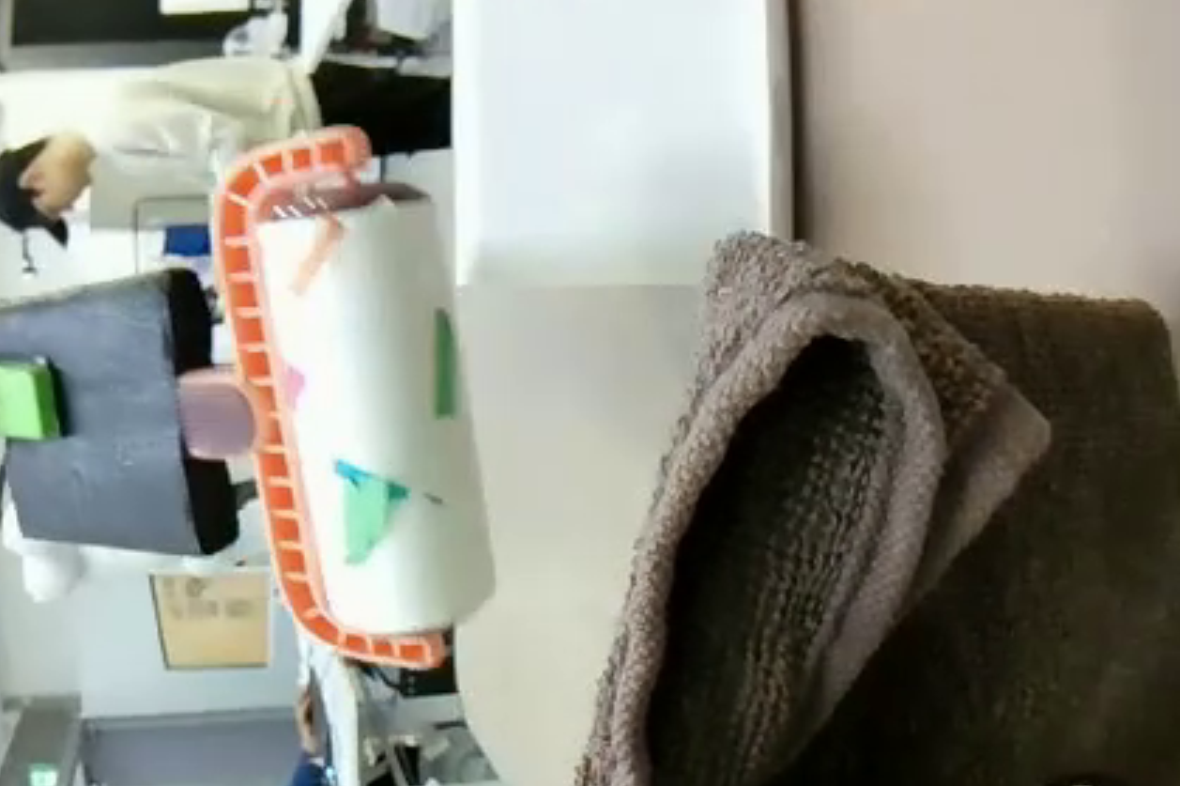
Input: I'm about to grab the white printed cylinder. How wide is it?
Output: About 4.1 centimeters
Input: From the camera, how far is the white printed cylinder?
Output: About 21.8 centimeters
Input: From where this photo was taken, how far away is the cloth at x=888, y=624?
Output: About 10.9 centimeters
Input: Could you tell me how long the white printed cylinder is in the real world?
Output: About 10.2 centimeters
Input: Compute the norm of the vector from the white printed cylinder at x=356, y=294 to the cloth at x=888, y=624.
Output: About 14.1 centimeters
